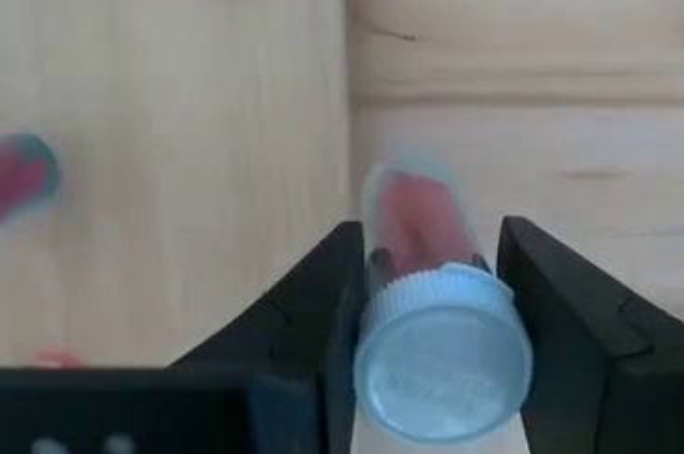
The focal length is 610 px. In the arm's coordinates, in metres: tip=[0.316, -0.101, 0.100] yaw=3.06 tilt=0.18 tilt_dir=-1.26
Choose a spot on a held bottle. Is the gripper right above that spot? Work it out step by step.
Held bottle: pixel (431, 307)
Where the gripper would land: (421, 246)
Error right in the picture: about 0.000 m
Error up in the picture: about 0.003 m
Picture right, in the arm's axes = (cos(yaw), sin(yaw)) = (cos(3.06), sin(3.06)) = (-0.997, 0.082)
Picture up, in the arm's axes = (-sin(yaw), cos(yaw)) = (-0.082, -0.997)
Move = error right * picture right + error up * picture up = 0.000 * (-0.997, 0.082) + 0.003 * (-0.082, -0.997) = (0.000, -0.003) m
Goal = tip + move = (0.316, -0.101) + (0.000, -0.003) = (0.316, -0.104) m
Distance to move = sqrt(0.000^2 + (-0.003)^2) = 0.003 m
Lined up (within 0.02 m)? 0.003 < 0.02, so yes
